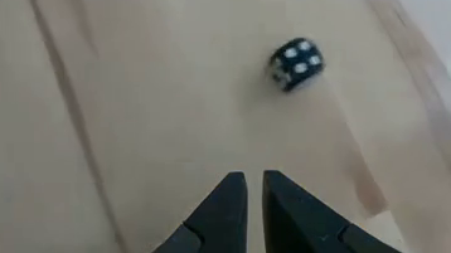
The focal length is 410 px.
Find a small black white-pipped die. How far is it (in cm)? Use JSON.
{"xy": [295, 64], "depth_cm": 13.5}
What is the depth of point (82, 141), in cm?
12.9
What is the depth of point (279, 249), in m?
0.090
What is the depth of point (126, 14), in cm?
14.4
